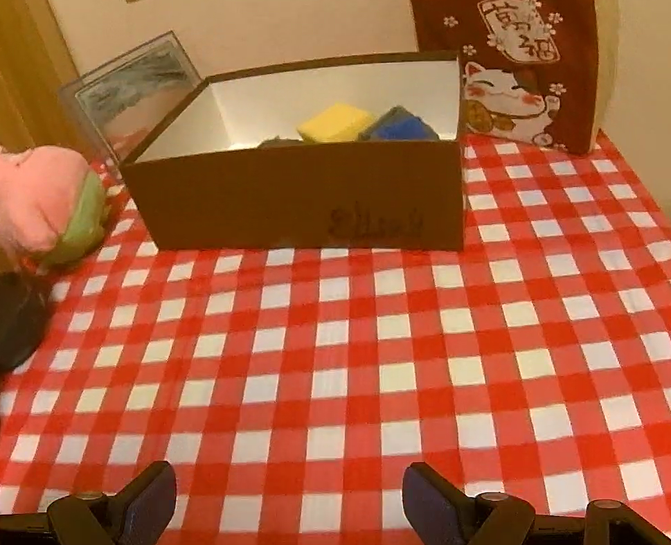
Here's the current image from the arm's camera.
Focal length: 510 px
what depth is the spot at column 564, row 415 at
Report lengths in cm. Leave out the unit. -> 33.5
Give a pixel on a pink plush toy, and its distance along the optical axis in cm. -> column 27, row 194, 51.6 cm
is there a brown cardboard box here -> yes
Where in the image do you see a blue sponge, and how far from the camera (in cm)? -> column 401, row 127, 54.2 cm
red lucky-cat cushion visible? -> yes
